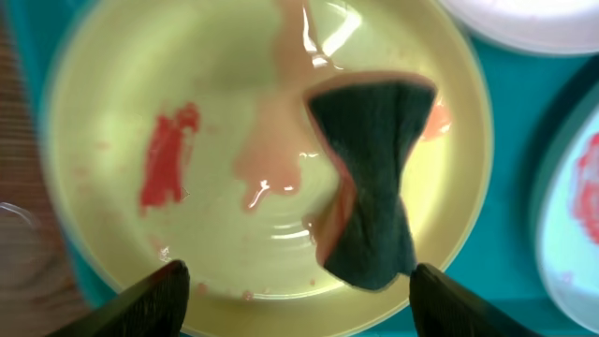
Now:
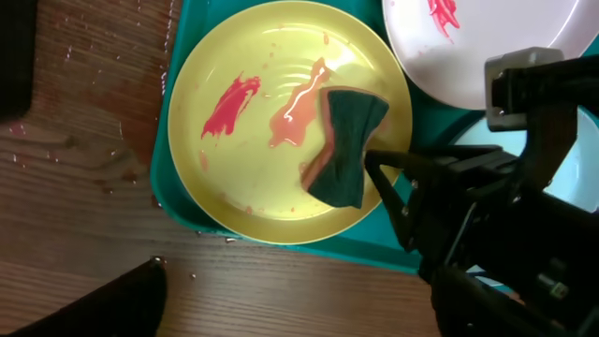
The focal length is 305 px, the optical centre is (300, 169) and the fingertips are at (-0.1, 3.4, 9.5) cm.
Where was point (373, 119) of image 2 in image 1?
[410, 122]
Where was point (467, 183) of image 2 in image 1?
out of view
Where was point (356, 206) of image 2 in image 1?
[407, 273]
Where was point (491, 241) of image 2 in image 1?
out of view
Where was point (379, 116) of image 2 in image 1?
[420, 114]
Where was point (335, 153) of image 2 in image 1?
[358, 198]
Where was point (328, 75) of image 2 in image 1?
[310, 61]
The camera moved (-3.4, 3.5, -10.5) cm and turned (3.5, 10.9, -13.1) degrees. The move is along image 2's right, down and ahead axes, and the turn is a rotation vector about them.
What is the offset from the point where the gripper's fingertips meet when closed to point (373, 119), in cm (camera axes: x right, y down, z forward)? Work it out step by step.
In image 1: (410, 122)
Lens distortion: small
With the camera's turn undone = (410, 122) rotated by (-3.5, -10.9, 13.1) degrees = (353, 161)
Disparity in y = 161 - 119 = 42 px
Pixels from centre = 161 - 169 = -8 px
Depth = (focal length × move down - pixels from centre × move ahead) / disparity = (305 × 3.5 - (-8) × (-10.5)) / 42 = (1067.5 - 84) / 42 = 983.5 / 42 = 23.4 cm
Right of the camera = (x - centre x) × depth / focal length = (373 - 300) × 23.4 / 305 = 5.6 cm
Down from the camera = (y - centre y) × depth / focal length = (119 - 169) × 23.4 / 305 = -3.8 cm
Offset = (right, down, depth) - fingertips = (5.6, -3.8, 23.4) - (-0.1, 3.4, 9.5) = (5.7, -7.2, 13.9) cm
Between the fingers? no
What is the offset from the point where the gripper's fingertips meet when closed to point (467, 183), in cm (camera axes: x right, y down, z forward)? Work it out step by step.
In image 1: out of view, so can't triangulate
Depth by eye ≈ 17.4 cm
Right of the camera = (x - centre x) × depth / focal length = (467 - 300) × 17.4 / 305 = 9.5 cm
Down from the camera = (y - centre y) × depth / focal length = (183 - 169) × 17.4 / 305 = 0.8 cm
Offset = (right, down, depth) - fingertips = (9.5, 0.8, 17.4) - (-0.1, 3.4, 9.5) = (9.6, -2.6, 7.9) cm
Between the fingers? no
